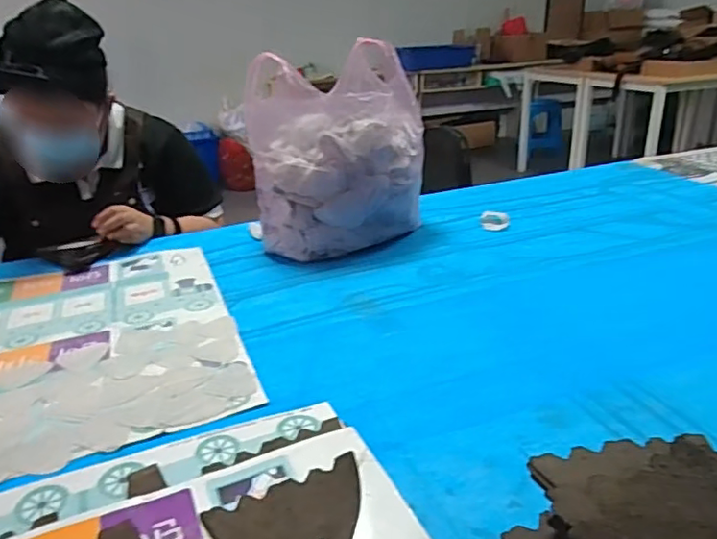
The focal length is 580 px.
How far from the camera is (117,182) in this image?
116.5 centimetres

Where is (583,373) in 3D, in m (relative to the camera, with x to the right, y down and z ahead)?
(0.245, 0.113, 0.630)

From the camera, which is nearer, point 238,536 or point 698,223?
point 238,536

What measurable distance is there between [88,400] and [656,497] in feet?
1.796

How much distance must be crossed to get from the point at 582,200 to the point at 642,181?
0.668 feet

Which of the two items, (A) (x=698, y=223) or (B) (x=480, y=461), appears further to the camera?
(A) (x=698, y=223)

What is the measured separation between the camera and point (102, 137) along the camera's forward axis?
1.140m

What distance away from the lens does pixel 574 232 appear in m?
1.003

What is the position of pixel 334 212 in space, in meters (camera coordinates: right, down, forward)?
(-0.039, -0.092, 0.933)

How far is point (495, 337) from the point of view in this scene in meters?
0.703

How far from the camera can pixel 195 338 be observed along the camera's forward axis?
0.742m

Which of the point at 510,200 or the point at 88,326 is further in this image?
the point at 510,200

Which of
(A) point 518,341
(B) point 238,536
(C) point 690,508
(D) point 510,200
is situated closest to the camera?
(C) point 690,508

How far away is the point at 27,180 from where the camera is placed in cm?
112.3

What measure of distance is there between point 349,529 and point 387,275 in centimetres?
48.7

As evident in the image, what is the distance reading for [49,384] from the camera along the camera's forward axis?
2.161 ft

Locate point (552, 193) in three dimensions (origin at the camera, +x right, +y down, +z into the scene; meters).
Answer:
(0.421, -0.165, 1.254)

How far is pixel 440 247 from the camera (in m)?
0.996

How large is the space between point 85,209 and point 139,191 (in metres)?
0.116

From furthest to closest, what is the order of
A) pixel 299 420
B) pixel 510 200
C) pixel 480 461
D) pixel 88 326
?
pixel 510 200 → pixel 88 326 → pixel 299 420 → pixel 480 461

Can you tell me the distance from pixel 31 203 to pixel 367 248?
685mm

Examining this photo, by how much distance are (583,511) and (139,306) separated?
2.181 feet

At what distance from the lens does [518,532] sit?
0.420 metres
